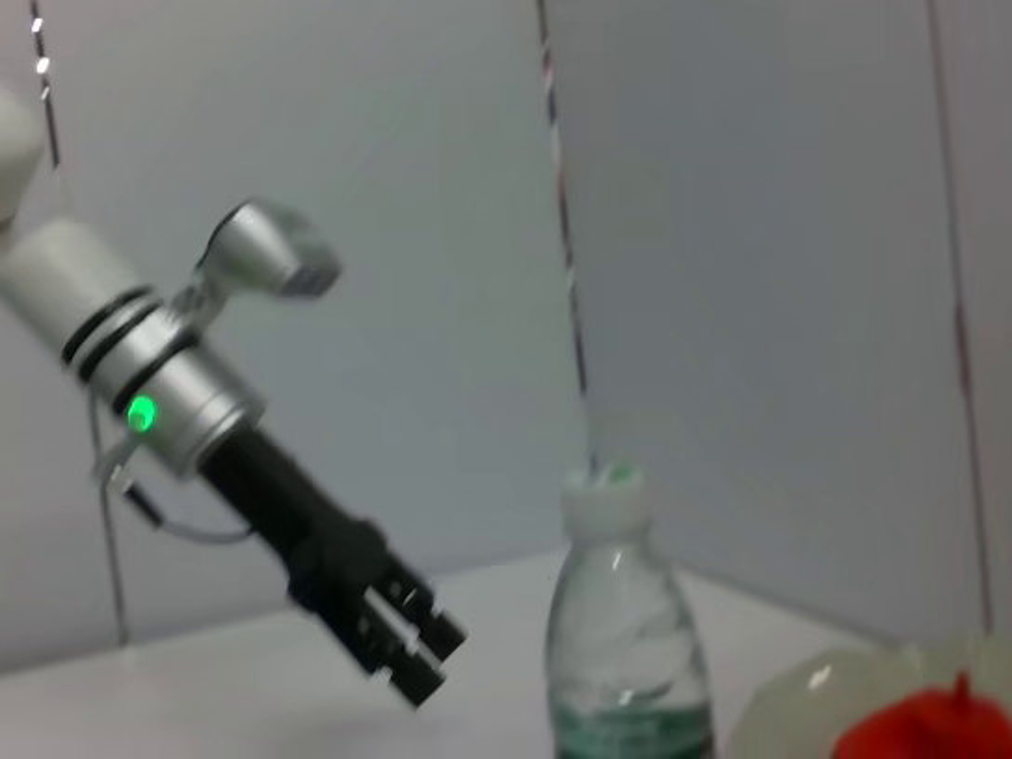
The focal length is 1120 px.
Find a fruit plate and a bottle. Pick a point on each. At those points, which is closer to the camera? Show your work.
Fruit plate: at (806, 707), depth ≈ 50.4 cm
Bottle: at (627, 683), depth ≈ 39.9 cm
Depths: 39.9 < 50.4
Closer to the camera: bottle
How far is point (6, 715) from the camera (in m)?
0.72
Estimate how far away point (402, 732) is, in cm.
63.6
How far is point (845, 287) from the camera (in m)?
0.68
